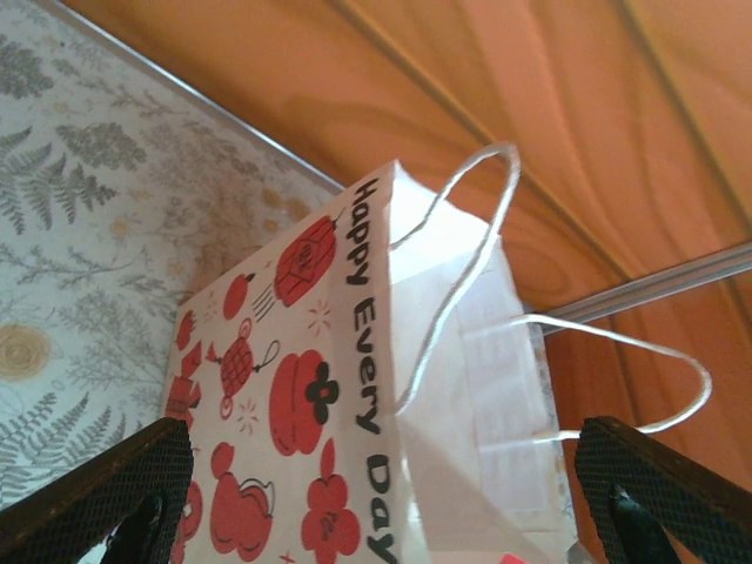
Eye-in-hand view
Question: Does the end effector have to travel left to line up with the red lantern drawing @ (307, 257)? Write 1 for yes and 0 for no.
Answer: 1

Question: Distance, please: fingertips to the paper bag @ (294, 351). Report lengths in centimetres. Digits only.
Answer: 16.5

Question: In this picture, how far from the camera is the red lantern drawing @ (307, 257) (centimetres)? Digits only.
Answer: 27.6

